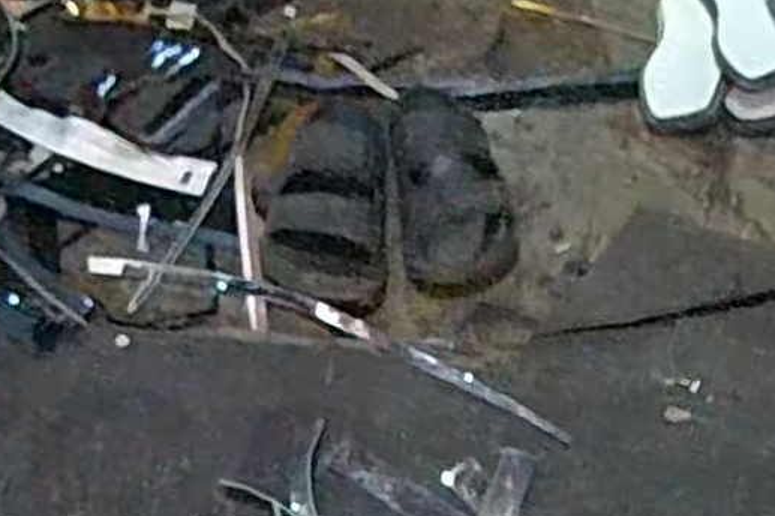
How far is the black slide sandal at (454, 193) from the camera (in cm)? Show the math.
Opposite edges: (440, 92), (459, 296)
Physical span ≈ 20.1 cm
Span in pixels = sqrt((459 - 440)^2 + (296 - 92)^2) = 205 px
Focal length ≈ 1030 px
Distance = focal length * physical span / span in pixels = 1030 * 20.1 / 205 = 101.0 cm
